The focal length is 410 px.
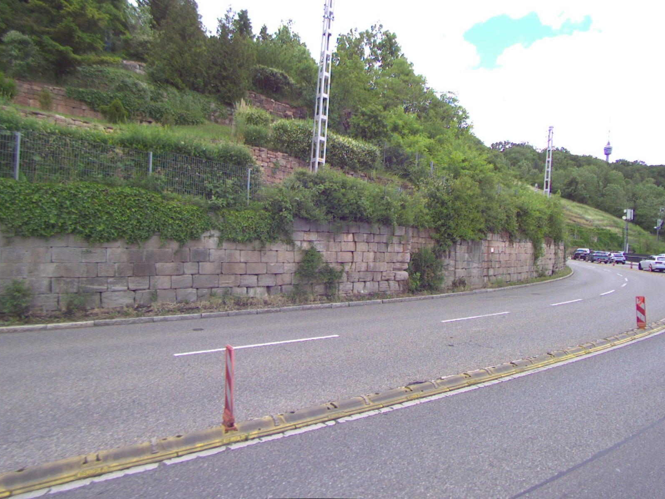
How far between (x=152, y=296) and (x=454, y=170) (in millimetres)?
13246

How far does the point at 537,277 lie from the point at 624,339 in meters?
15.5

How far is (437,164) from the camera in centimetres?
1883

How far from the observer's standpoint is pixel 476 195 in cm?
1713

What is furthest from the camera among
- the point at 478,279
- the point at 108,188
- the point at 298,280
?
the point at 478,279

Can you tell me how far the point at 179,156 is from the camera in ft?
33.8

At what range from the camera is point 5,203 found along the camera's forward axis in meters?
7.72

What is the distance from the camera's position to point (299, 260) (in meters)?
11.4

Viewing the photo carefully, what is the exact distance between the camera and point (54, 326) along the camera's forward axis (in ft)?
25.1

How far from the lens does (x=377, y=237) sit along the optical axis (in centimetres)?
1334

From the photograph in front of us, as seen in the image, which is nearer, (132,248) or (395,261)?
(132,248)

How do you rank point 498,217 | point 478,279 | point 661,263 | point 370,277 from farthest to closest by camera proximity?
point 661,263
point 498,217
point 478,279
point 370,277

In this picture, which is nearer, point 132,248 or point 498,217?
point 132,248

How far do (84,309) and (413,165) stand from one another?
1444cm

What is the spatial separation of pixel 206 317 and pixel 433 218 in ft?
32.8

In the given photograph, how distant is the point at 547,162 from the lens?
89.7 feet

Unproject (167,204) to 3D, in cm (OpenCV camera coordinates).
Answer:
(-384, -101, 939)

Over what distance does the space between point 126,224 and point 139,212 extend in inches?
14.9

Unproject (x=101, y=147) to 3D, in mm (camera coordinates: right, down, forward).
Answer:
(-5335, -2252, 9258)

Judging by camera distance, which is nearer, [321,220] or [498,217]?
[321,220]

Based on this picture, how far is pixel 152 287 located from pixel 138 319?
0.90 m

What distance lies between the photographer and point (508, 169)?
2808cm

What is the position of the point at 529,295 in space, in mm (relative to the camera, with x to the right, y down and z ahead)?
(7051, 1583, 14930)
